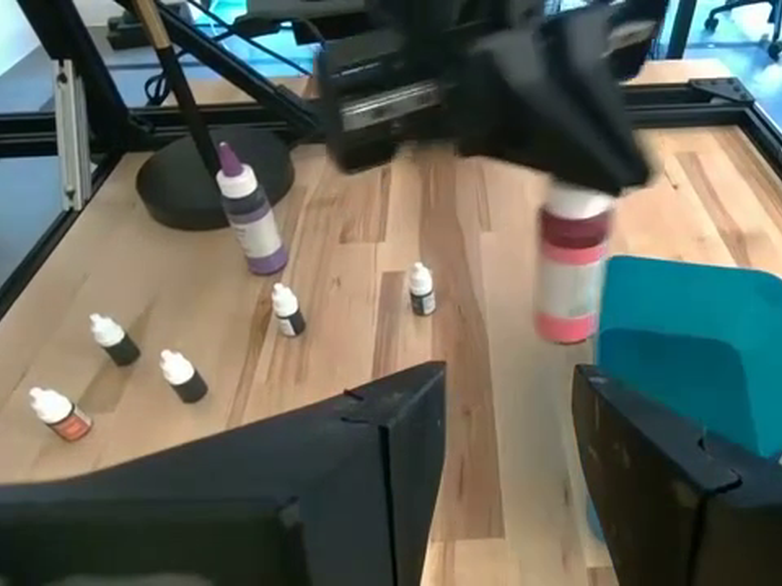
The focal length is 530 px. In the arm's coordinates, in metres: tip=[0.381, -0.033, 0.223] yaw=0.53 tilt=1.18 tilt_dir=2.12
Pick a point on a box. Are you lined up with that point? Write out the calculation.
Box: pixel (701, 352)
Going straight down, the gripper lands: below the picture
Error right in the picture ≈ 0.154 m
Error up in the picture ≈ 0.192 m
Picture right, in the arm's axes = (cos(yaw), sin(yaw)) = (cos(0.53), sin(0.53)) = (0.863, 0.506)
Picture up, in the arm's axes = (-sin(yaw), cos(yaw)) = (-0.506, 0.863)
Move = error right × picture right + error up × picture up = 0.154 × (0.863, 0.506) + 0.192 × (-0.506, 0.863) = (0.036, 0.244) m
Goal = tip + move = (0.381, -0.033) + (0.036, 0.244) = (0.417, 0.211) m
Length of the move = √(0.036² + 0.244²) = 0.247 m
Lined up (within 0.02 m)? 0.247 ≥ 0.02, so no
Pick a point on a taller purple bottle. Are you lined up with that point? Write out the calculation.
Taller purple bottle: pixel (253, 212)
Going straight down, the gripper lands: below the picture
Error right in the picture ≈ -0.188 m
Error up in the picture ≈ 0.287 m
Picture right, in the arm's axes = (cos(yaw), sin(yaw)) = (cos(0.53), sin(0.53)) = (0.863, 0.506)
Picture up, in the arm's axes = (-sin(yaw), cos(yaw)) = (-0.506, 0.863)
Move = error right × picture right + error up × picture up = -0.188 × (0.863, 0.506) + 0.287 × (-0.506, 0.863) = (-0.307, 0.153) m
Goal = tip + move = (0.381, -0.033) + (-0.307, 0.153) = (0.074, 0.120) m
Length of the move = √((-0.307)² + 0.153²) = 0.343 m
Lined up (within 0.02 m)? 0.343 ≥ 0.02, so no
